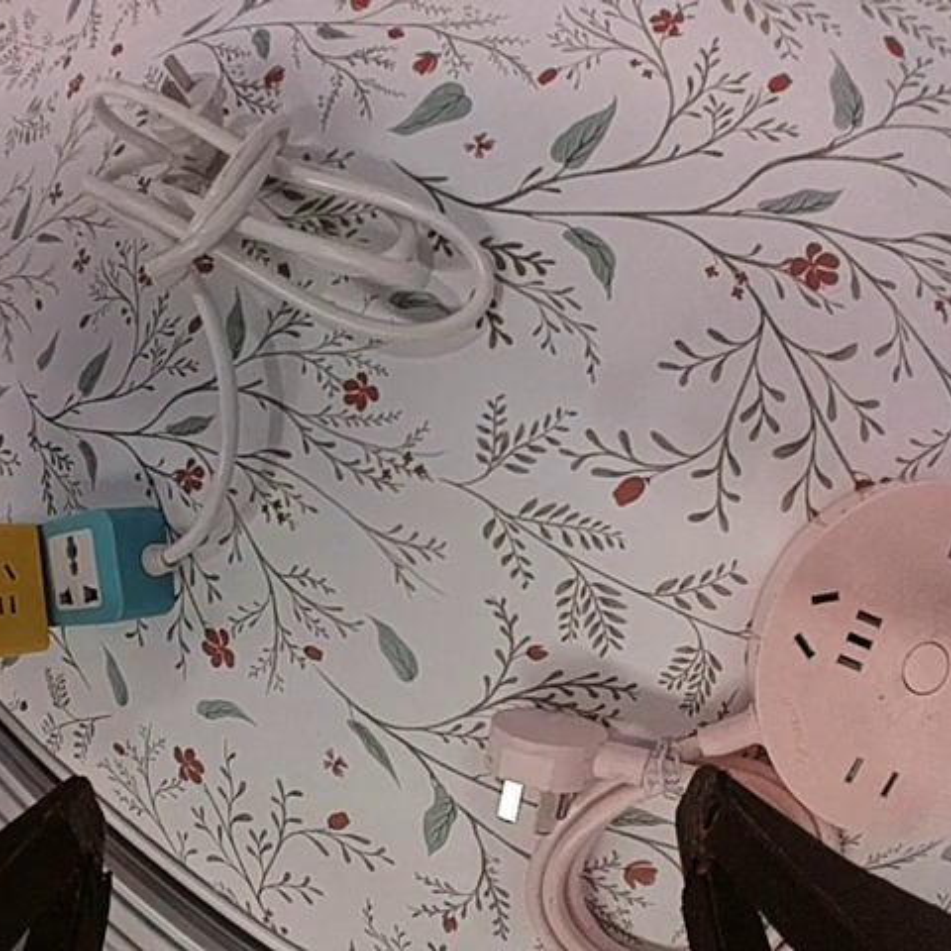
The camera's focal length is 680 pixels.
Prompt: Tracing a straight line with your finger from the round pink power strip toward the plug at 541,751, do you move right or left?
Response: left

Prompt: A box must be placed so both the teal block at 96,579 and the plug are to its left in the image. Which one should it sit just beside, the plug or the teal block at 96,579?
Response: the plug

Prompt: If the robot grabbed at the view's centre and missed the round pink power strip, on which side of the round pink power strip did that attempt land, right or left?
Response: left

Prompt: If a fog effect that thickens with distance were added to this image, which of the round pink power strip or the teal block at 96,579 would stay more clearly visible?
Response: the round pink power strip

